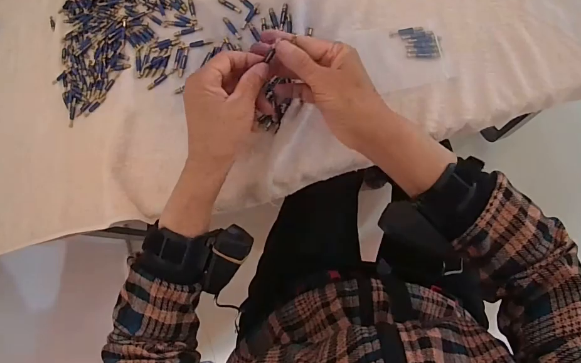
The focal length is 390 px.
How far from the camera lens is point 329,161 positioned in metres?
0.409

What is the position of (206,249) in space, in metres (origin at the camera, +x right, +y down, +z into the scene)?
(-0.077, 0.065, 0.350)

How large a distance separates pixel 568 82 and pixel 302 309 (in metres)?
0.428

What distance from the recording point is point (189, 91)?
322 mm

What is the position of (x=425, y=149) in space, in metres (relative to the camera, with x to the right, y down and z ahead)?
(0.113, -0.025, 0.311)

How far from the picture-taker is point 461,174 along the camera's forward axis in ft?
1.014

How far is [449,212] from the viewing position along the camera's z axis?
0.316 m

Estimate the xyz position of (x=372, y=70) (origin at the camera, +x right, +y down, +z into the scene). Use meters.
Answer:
(0.091, -0.121, 0.405)

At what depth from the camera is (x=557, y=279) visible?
26.7 centimetres

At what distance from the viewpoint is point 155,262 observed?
32.8 cm

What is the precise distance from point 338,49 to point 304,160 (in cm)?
12.5

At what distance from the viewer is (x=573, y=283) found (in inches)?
10.09

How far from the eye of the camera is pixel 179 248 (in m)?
0.333

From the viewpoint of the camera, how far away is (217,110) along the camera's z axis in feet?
1.038

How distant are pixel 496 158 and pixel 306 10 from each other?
0.841m

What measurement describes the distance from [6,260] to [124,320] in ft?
2.006
